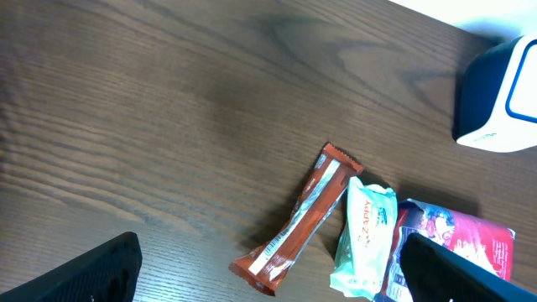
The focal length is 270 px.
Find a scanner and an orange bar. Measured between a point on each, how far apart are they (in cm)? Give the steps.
Scanner: at (499, 101), depth ≈ 29.7 cm
Orange bar: at (298, 221), depth ≈ 27.0 cm
Difference across the image ≈ 25.8 cm
Depth difference = 29.7 - 27.0 = 2.7 cm
Straight-line distance = sqrt(difference across the image^2 + depth difference^2) = sqrt(25.8^2 + 2.7^2) = 25.9 cm
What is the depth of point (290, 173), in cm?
31.0
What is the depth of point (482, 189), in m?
0.354
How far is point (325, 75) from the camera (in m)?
0.335
